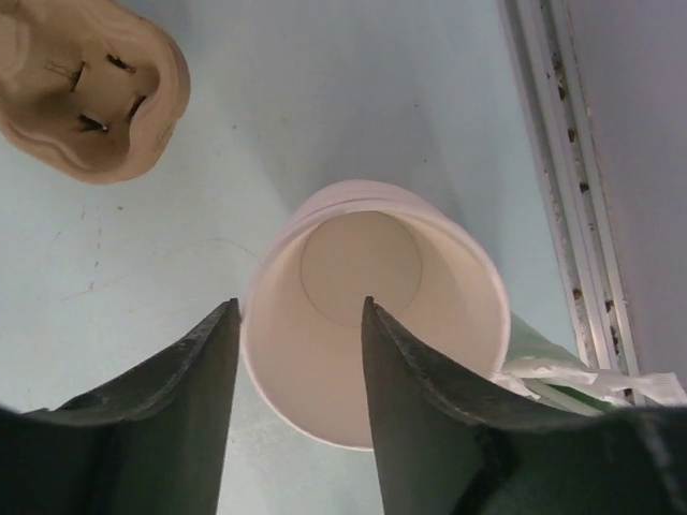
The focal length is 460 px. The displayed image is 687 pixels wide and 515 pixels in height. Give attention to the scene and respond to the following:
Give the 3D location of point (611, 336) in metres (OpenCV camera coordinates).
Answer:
(0.245, 0.073, 0.444)

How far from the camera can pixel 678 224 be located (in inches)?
13.99

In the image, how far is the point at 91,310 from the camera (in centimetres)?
36.8

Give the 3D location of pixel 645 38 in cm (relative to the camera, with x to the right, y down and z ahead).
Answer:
(19.9, -14.5, 32.2)

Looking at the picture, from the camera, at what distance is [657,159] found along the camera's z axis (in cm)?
35.2

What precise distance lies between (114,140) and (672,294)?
1.429 feet

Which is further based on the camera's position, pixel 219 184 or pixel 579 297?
pixel 579 297

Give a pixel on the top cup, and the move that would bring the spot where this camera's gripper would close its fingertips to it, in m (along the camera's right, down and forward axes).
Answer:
(329, 354), offset (0.007, 0.027, 0.062)

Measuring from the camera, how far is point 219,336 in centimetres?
11.1

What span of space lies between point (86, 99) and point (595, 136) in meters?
0.40

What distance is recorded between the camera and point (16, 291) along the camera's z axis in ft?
1.18

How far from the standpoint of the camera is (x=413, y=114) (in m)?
0.35

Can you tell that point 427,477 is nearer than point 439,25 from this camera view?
Yes

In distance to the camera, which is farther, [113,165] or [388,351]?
[113,165]

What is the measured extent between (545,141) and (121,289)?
369 mm

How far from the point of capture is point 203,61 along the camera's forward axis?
0.33 m

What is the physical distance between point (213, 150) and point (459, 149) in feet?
0.62

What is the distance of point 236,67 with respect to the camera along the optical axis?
337mm
